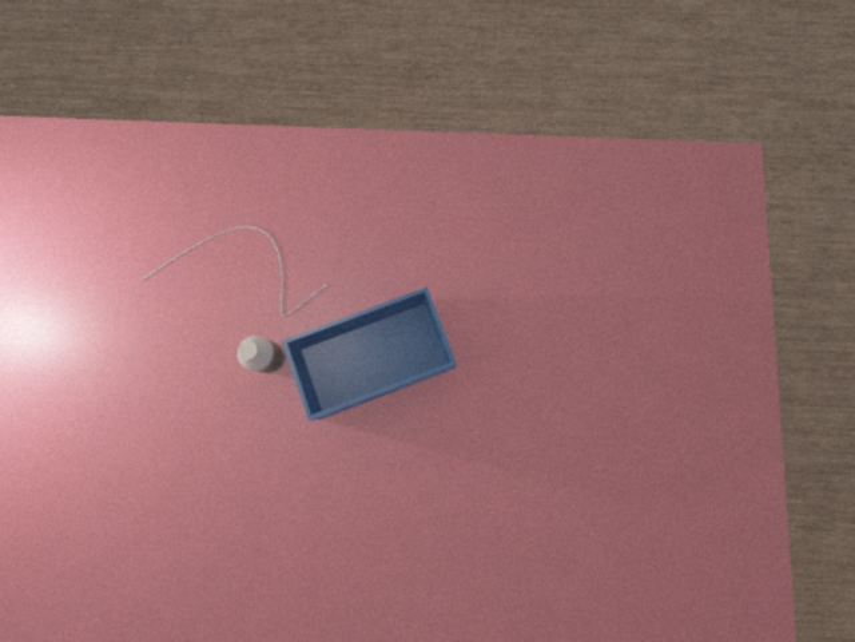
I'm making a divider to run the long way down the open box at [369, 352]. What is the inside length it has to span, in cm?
Approximately 23.9 centimetres.
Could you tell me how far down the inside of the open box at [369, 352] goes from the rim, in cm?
Approximately 10.3 centimetres.
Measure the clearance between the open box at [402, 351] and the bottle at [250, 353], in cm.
Approximately 2.4 centimetres.
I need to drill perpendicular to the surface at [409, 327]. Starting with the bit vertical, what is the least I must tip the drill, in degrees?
Approximately 0°.
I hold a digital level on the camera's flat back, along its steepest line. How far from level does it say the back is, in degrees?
Approximately 10°.
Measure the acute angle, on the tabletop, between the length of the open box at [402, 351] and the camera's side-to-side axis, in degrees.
Approximately 21°.
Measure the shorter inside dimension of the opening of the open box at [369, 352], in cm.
Approximately 12.3 centimetres.
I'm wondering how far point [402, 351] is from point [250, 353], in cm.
Approximately 26.4 centimetres.
